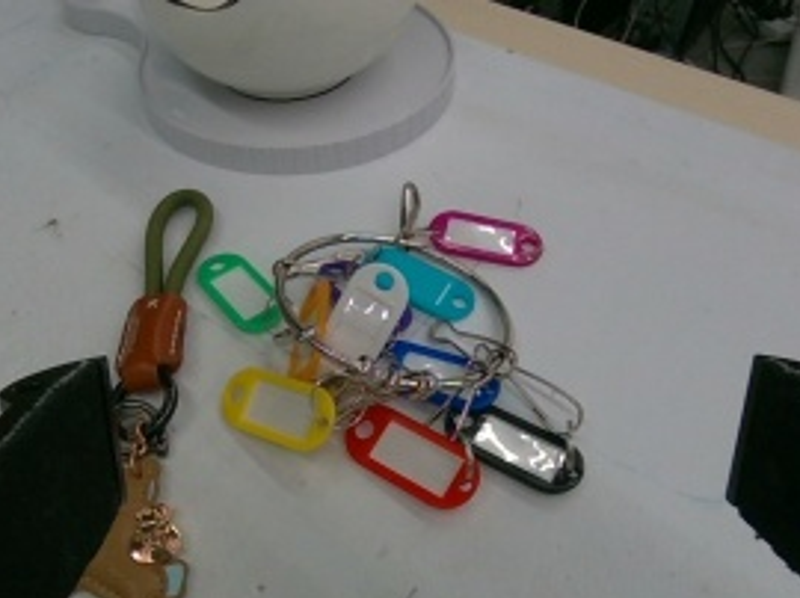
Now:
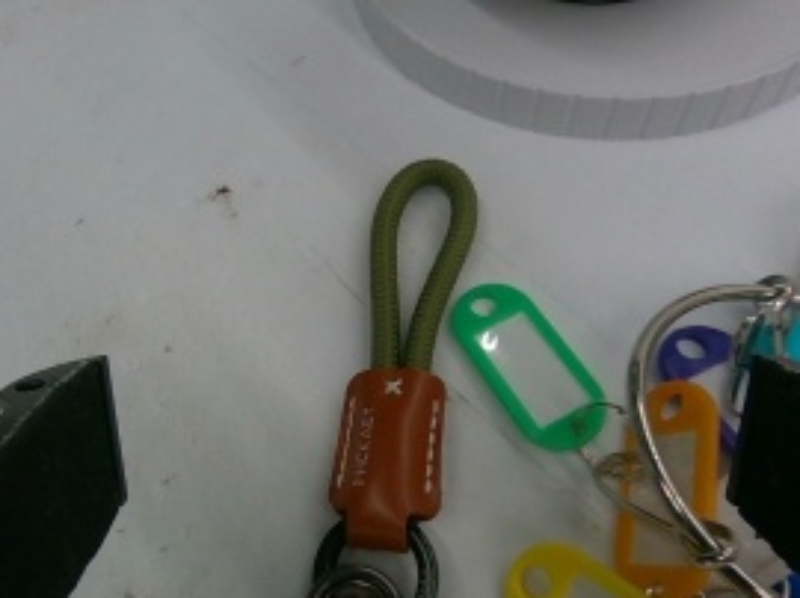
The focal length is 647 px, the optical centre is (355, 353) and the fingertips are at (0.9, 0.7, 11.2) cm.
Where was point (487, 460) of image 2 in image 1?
[216, 345]
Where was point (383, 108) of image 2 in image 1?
[159, 167]
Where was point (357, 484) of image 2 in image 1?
[129, 355]
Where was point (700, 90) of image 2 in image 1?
[340, 140]
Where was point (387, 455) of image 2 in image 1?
[148, 338]
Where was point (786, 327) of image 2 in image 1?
[379, 253]
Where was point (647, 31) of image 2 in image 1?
[314, 113]
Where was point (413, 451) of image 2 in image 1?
[163, 333]
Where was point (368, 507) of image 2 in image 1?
[137, 367]
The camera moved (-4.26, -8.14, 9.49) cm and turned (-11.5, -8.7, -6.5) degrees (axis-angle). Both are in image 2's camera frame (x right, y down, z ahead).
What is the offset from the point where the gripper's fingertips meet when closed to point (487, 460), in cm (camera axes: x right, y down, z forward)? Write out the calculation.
Same point in image 1: (216, 345)
Lens distortion: small
With the camera's turn undone = (216, 345) rotated by (11.5, 8.7, 6.5) degrees = (323, 204)
Disparity in y = 204 - 460 = -256 px
Pixels from centre = 204 - 353 = -149 px
Depth = (focal length * move down - pixels from centre * move ahead) / disparity = (647 * (-8.14) - (-149) * 9.49) / (-256) = (-5266.58 - (-1414.01)) / (-256) = -3852.57 / (-256) = 15.0 cm
Right of the camera = (x - centre x) * depth / focal length = (487 - 355) * 15.0 / 647 = 3.1 cm
Down from the camera = (y - centre y) * depth / focal length = (460 - 353) * 15.0 / 647 = 2.5 cm
Offset = (right, down, depth) - fingertips = (3.1, 2.5, 15.0) - (0.9, 0.7, 11.2) = (2.2, 1.8, 3.8) cm
Between the fingers? no
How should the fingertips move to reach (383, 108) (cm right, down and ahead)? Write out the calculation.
Same point in image 1: (159, 167)
Lens distortion: small
With the camera's turn undone = (159, 167) rotated by (11.5, 8.7, 6.5) degrees = (281, 7)
Disparity in x = 281 - 383 = -102 px
Pixels from centre = 281 - 355 = -74 px
Depth = (focal length * move right - pixels from centre * move ahead) / disparity = (647 * (-4.26) - (-74) * 9.49) / (-102) = (-2756.22 - (-702.26)) / (-102) = -2053.96 / (-102) = 20.1 cm
Right of the camera = (x - centre x) * depth / focal length = (383 - 355) * 20.1 / 647 = 0.9 cm
Down from the camera = (y - centre y) * depth / focal length = (108 - 353) * 20.1 / 647 = -7.6 cm
Offset = (right, down, depth) - fingertips = (0.9, -7.6, 20.1) - (0.9, 0.7, 11.2) = (0.0, -8.3, 8.9) cm
Between the fingers? no
